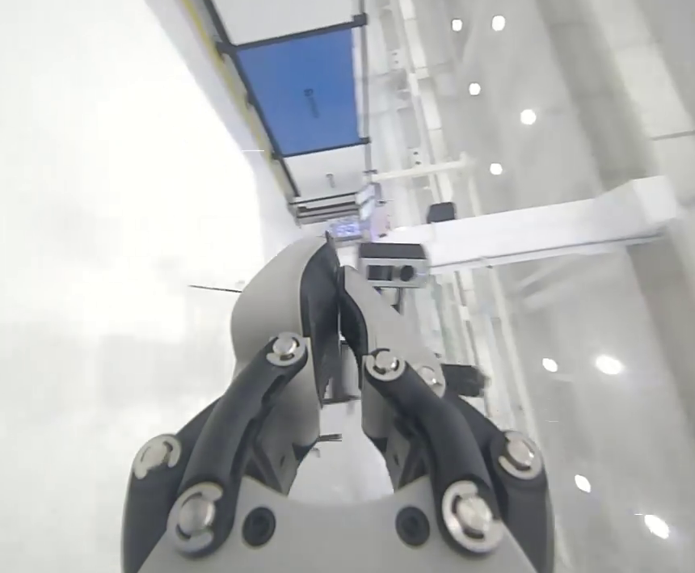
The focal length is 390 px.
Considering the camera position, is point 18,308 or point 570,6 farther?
point 570,6

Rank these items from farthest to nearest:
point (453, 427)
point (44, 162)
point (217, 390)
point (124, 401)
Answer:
point (217, 390), point (124, 401), point (44, 162), point (453, 427)

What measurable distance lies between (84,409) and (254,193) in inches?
22.56

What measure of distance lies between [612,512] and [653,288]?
2307 mm

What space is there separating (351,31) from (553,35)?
3.183 meters

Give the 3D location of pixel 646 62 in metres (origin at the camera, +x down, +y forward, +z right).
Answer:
(-2.085, 3.302, 2.762)

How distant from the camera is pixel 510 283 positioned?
5328 mm

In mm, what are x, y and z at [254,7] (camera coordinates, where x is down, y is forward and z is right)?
(-1616, 1994, -541)

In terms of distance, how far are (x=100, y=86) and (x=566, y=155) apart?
15.876 feet

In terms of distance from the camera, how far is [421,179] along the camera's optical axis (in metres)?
5.987

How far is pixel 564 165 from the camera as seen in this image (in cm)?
413.7

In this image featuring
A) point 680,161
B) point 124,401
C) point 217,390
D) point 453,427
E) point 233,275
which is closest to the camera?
point 453,427

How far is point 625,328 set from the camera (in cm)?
359.1

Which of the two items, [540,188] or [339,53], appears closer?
[339,53]

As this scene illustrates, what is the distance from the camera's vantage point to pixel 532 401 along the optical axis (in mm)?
4979

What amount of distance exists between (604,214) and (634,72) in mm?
1372

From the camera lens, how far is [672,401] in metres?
3.152

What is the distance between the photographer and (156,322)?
0.356 m

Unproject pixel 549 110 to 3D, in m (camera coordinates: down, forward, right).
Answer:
(-2.103, 4.262, 2.392)

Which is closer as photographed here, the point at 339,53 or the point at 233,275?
the point at 233,275

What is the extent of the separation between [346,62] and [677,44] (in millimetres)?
2910

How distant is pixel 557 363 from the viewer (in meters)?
4.514

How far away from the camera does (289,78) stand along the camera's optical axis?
8.365ft
